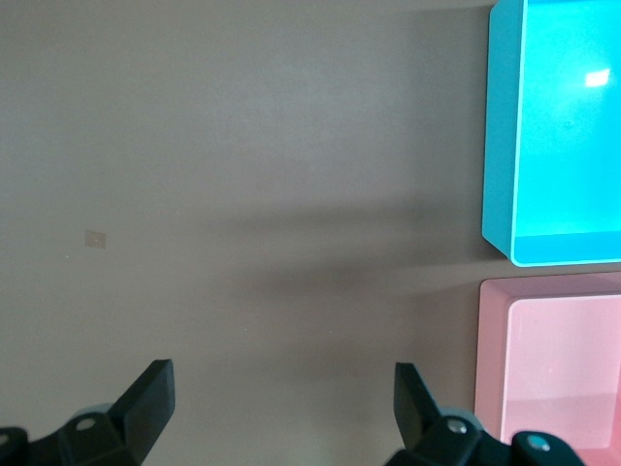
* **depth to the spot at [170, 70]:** 48.6 cm.
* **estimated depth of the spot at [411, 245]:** 53.6 cm.
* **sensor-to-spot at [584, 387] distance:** 58.3 cm.
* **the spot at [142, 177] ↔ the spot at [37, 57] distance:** 19.6 cm.
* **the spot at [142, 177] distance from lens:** 51.5 cm.
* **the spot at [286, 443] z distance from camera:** 60.7 cm.
